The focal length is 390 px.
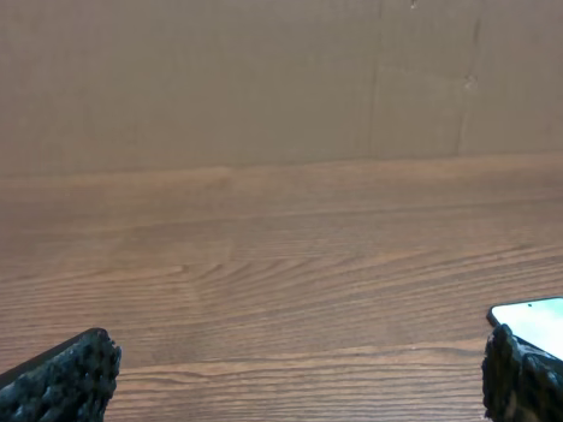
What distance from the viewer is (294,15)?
52.8 centimetres

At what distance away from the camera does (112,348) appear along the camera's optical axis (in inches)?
3.91

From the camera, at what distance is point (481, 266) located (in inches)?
14.95

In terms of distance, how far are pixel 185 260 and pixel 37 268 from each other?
15.4 cm

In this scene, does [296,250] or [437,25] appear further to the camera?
[437,25]

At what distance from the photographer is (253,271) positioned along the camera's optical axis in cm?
39.5

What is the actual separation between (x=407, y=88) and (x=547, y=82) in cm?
22.2

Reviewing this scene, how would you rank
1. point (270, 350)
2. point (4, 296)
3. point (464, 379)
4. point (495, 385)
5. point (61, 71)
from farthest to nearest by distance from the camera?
point (61, 71)
point (4, 296)
point (270, 350)
point (464, 379)
point (495, 385)

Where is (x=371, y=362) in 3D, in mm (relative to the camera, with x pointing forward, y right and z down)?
(290, 68, 114)

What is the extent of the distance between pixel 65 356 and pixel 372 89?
1.863ft

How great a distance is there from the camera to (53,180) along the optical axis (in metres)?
0.61

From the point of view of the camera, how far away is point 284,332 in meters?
0.32

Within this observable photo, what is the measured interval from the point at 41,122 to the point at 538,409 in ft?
2.22

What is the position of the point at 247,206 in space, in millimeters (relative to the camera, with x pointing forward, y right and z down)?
(514, -44, -6)

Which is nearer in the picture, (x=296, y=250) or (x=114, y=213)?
(x=296, y=250)

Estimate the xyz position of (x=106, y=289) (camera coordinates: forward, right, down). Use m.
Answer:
(0.384, -0.168, 0.075)

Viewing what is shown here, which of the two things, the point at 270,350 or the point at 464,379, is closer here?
the point at 464,379

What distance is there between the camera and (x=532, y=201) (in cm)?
48.4

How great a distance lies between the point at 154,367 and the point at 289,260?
6.43 inches

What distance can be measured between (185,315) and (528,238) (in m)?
0.37

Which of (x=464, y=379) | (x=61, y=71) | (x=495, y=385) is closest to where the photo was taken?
(x=495, y=385)

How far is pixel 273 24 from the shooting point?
0.53 meters

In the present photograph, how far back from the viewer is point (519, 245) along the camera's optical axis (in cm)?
40.4
